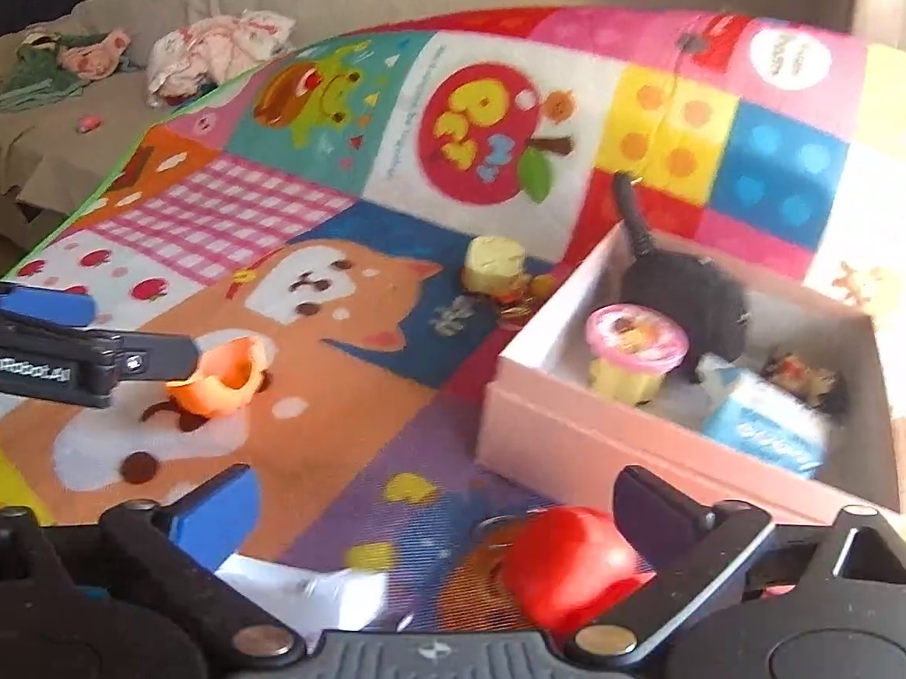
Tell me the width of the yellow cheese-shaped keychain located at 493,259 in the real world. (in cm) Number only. 4.1
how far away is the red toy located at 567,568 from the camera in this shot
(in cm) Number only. 18.6
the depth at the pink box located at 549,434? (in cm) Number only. 24.7
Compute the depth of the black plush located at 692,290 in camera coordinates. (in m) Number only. 0.320
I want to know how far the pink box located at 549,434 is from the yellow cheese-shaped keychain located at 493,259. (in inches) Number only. 7.4
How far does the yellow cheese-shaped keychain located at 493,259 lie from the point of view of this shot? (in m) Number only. 0.409
